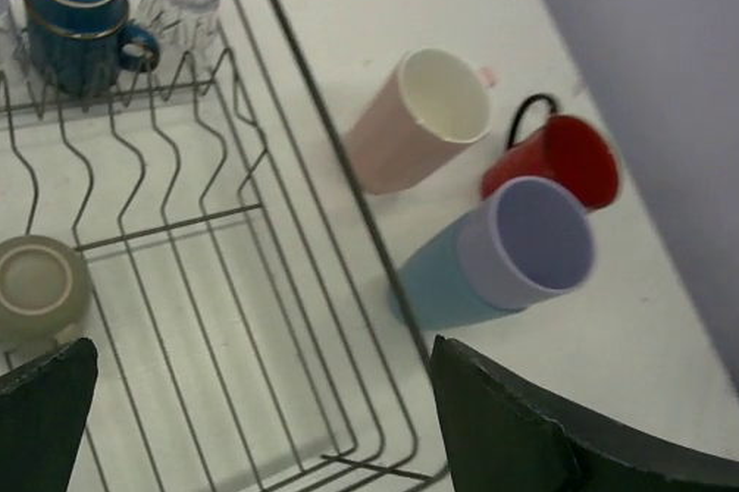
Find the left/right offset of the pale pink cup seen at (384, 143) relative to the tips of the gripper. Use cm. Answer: 8.2 to the right
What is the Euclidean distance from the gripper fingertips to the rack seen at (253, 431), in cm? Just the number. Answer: 26.6
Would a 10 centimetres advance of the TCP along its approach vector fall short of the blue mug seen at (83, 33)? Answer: Yes
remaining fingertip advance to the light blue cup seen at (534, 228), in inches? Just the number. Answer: 8.2
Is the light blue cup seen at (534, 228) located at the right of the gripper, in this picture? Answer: Yes
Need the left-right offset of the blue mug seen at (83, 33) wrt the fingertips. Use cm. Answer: 11.7 to the left
